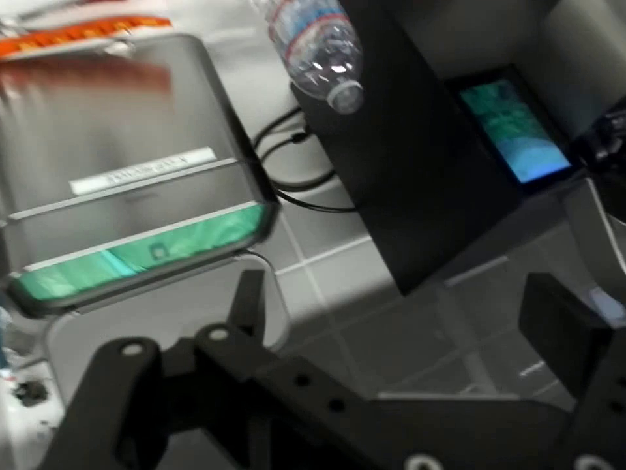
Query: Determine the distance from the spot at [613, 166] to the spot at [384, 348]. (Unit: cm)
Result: approx. 37.5 cm
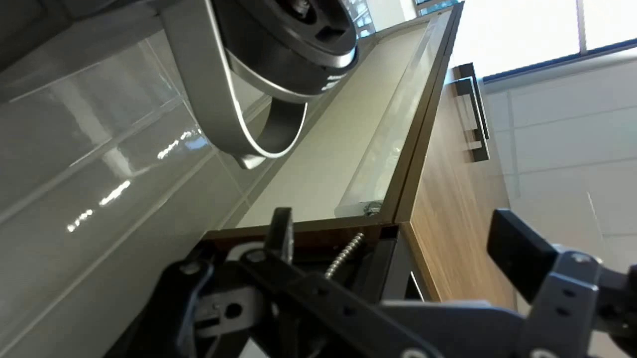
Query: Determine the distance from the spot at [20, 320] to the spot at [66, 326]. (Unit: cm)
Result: approx. 5.0 cm
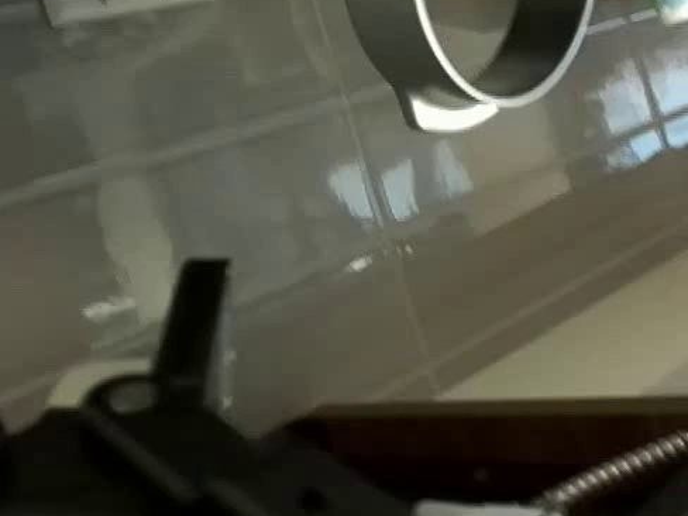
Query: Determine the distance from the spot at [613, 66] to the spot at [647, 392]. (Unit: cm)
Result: approx. 55.6 cm
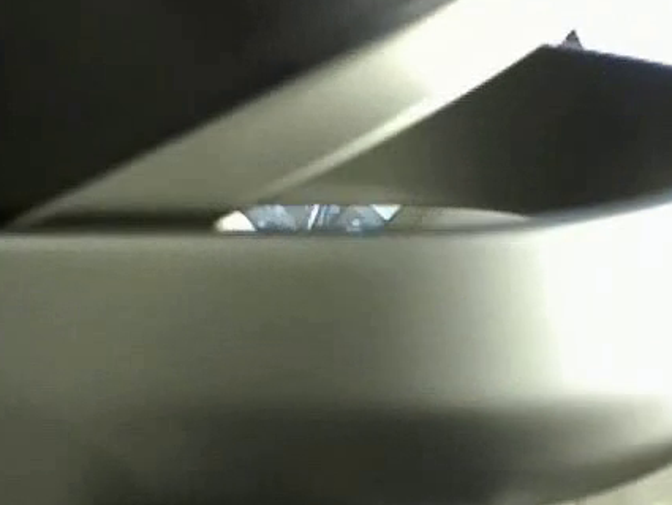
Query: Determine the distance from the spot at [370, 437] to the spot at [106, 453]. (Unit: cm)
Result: approx. 2.6 cm
